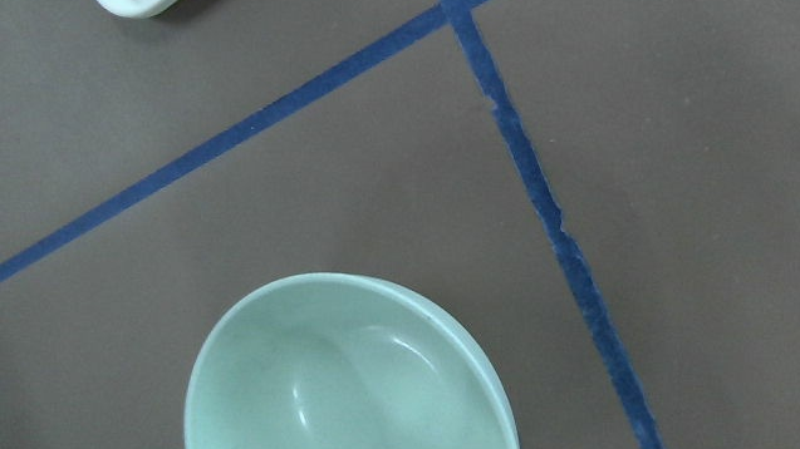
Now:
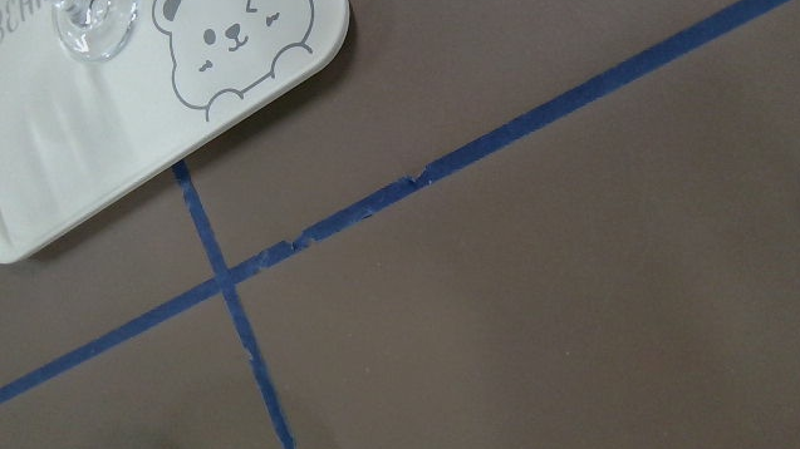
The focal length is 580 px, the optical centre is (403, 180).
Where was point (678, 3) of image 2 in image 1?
out of view
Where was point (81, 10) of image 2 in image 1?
out of view
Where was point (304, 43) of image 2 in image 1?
out of view
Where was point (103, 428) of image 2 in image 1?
[267, 224]
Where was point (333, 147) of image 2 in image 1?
out of view
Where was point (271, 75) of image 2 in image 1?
out of view
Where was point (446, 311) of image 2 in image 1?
out of view
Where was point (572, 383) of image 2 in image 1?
out of view
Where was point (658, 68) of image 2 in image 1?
out of view
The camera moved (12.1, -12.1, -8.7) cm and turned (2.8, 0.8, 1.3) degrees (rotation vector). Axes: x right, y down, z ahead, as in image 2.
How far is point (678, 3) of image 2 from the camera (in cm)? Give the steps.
Match in image 1: out of view, so can't triangulate
Estimated depth ≈ 25.8 cm
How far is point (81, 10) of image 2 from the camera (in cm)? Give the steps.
Match in image 1: out of view, so can't triangulate
Estimated depth ≈ 37.5 cm
